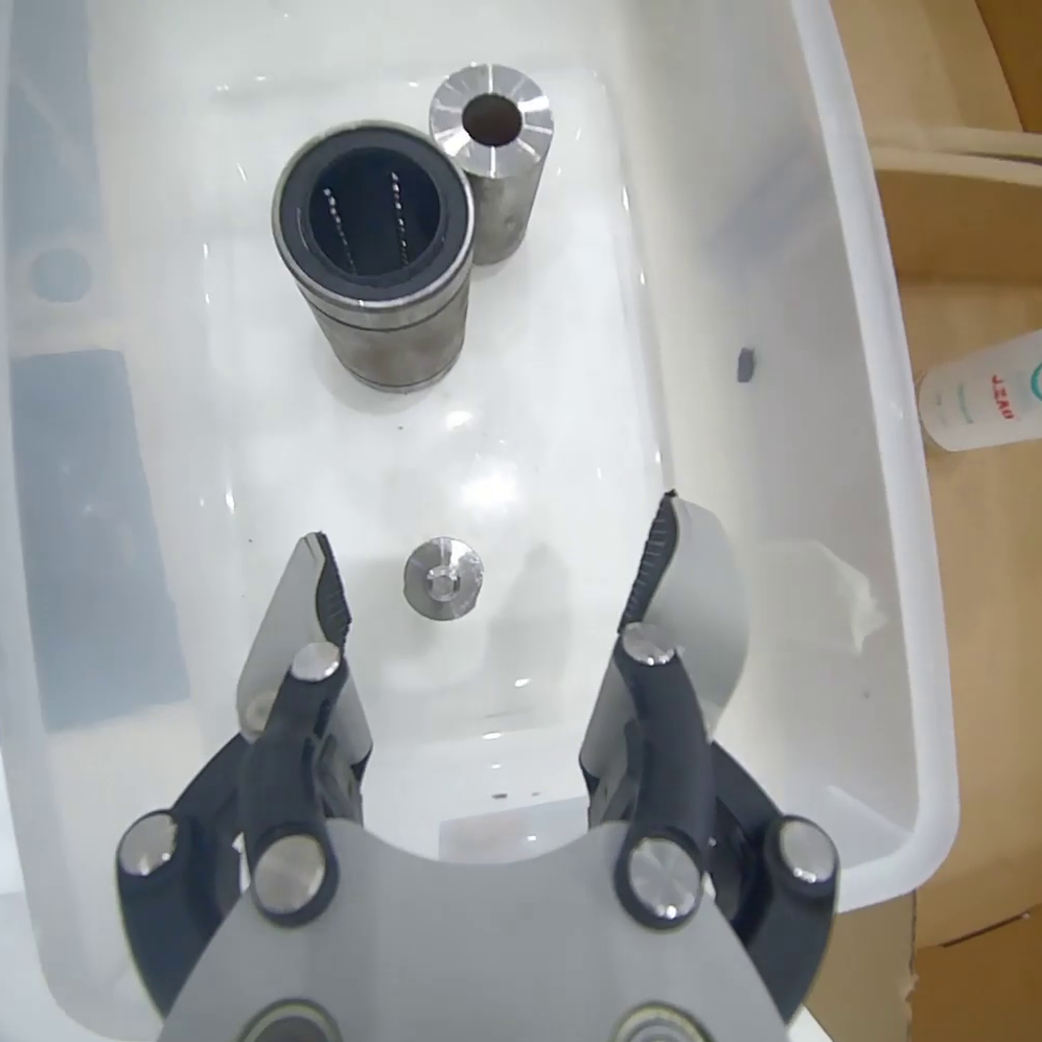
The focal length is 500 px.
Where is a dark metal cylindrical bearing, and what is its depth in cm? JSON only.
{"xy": [374, 216], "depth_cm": 14.4}
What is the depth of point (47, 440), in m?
0.11
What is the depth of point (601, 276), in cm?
20.1
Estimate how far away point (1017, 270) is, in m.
0.20
